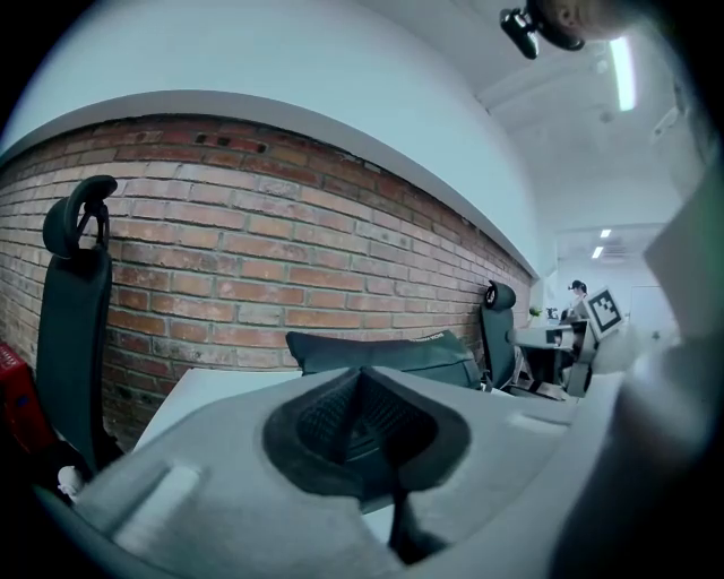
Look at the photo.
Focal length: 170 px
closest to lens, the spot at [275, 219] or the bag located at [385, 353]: bag located at [385, 353]
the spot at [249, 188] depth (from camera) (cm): 36.8
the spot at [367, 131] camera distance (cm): 36.4
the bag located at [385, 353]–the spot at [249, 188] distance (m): 0.506
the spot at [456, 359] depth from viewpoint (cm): 24.6
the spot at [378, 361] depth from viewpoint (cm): 19.6
